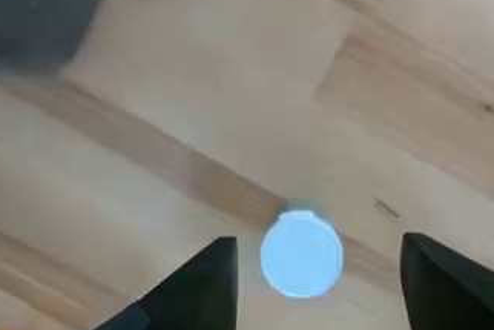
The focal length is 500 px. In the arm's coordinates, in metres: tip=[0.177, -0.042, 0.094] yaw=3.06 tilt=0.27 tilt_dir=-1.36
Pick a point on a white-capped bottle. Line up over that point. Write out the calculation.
White-capped bottle: at (301, 255)
Spot straight below the gripper: (327, 222)
Offset right in the image ≈ -0.007 m
Offset up in the image ≈ -0.010 m
Image right, in the arm's axes = (cos(yaw), sin(yaw)) = (cos(3.06), sin(3.06)) = (-0.997, 0.082)
Image up, in the arm's axes = (-sin(yaw), cos(yaw)) = (-0.082, -0.997)
Move = offset right × image right + offset up × image up = -0.007 × (-0.997, 0.082) + (-0.010) × (-0.082, -0.997) = (0.008, 0.009) m
New position = tip + move = (0.177, -0.042) + (0.008, 0.009) = (0.185, -0.033) m
Length of the move = √(0.008² + 0.009²) = 0.012 m
Lined up to begin with (within 0.02 m)? 0.012 < 0.02, so yes
